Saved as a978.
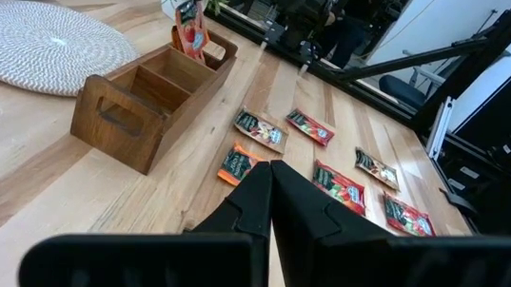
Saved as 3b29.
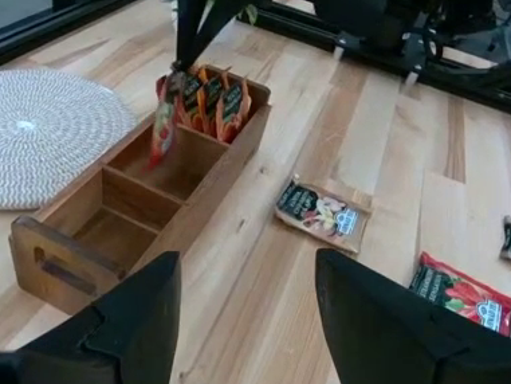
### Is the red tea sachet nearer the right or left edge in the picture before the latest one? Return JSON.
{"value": "right"}

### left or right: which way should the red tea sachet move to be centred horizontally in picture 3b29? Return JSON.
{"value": "left"}

